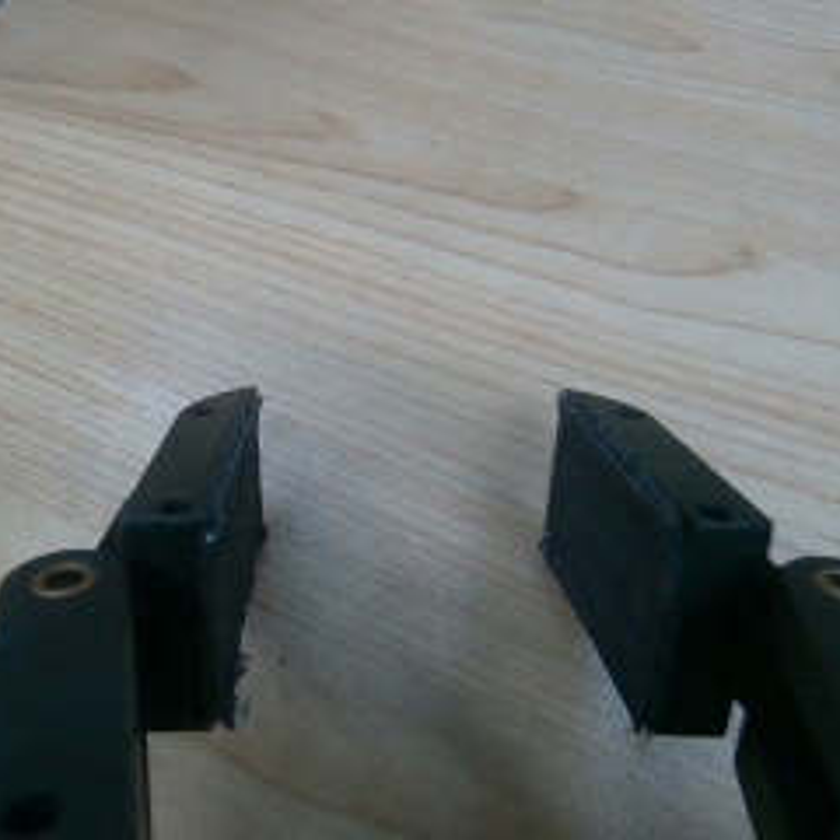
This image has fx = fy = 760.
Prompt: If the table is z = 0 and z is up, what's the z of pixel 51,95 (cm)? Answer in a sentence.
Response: It's 0.0 cm up.

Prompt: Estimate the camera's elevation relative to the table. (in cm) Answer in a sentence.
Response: The camera is at 10.5 cm.

